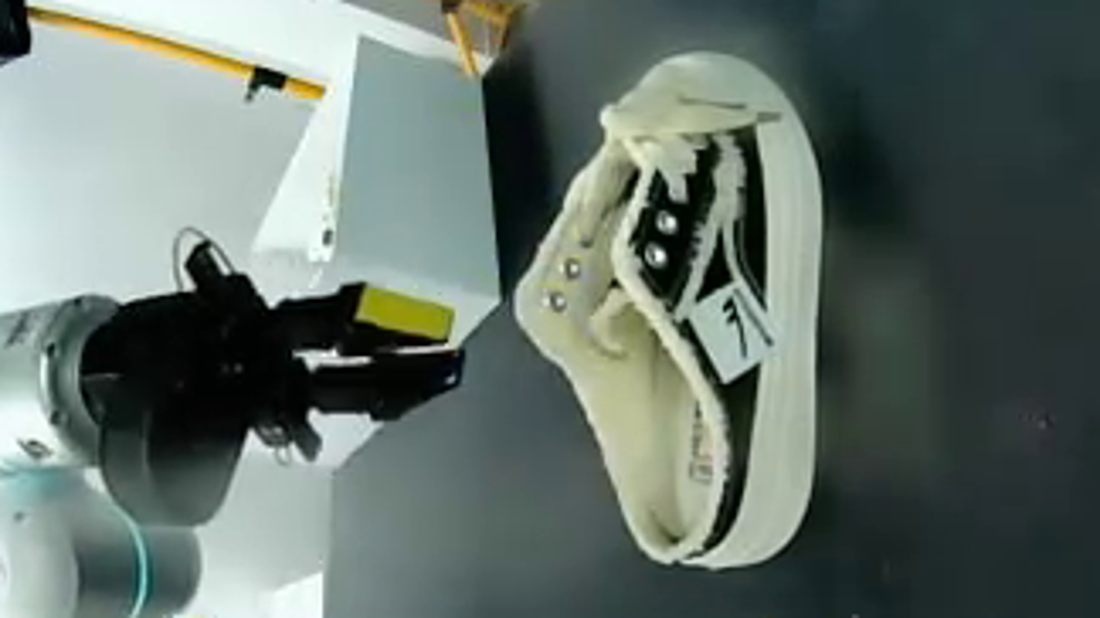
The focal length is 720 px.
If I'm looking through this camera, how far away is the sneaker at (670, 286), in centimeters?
27.0
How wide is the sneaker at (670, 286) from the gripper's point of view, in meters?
0.135
